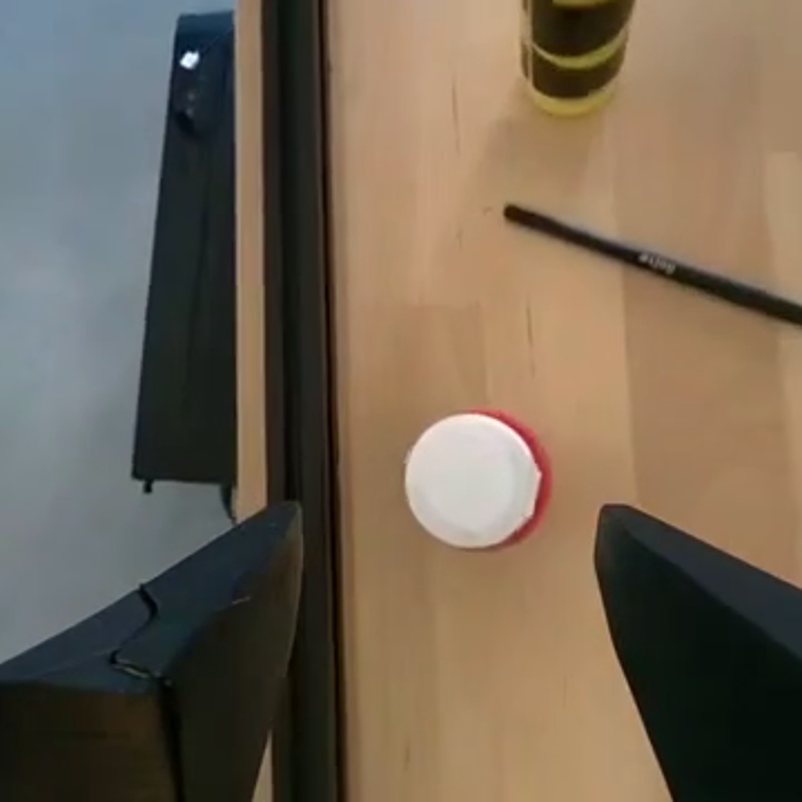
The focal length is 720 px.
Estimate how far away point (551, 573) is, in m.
0.23
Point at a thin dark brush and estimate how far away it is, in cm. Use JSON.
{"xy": [709, 284], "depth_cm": 23.1}
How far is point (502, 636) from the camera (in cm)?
23.5
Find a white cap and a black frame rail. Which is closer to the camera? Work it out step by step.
White cap: at (480, 477), depth ≈ 14.4 cm
Black frame rail: at (297, 248), depth ≈ 25.2 cm
Depths: 14.4 < 25.2
Closer to the camera: white cap
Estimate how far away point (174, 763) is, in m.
0.06
